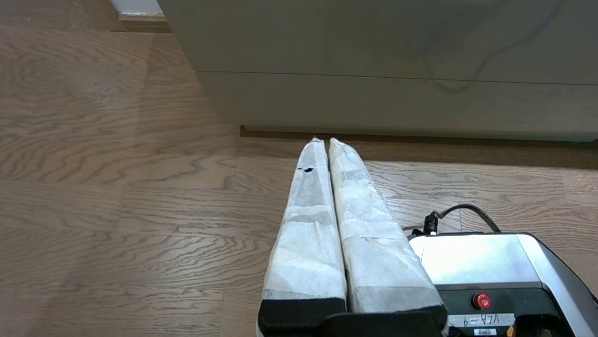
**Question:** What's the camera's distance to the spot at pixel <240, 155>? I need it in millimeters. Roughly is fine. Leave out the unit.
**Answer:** 977

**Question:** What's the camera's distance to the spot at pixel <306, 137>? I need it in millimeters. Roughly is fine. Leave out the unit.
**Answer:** 981

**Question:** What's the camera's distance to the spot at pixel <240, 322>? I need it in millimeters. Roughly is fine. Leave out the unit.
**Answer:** 844

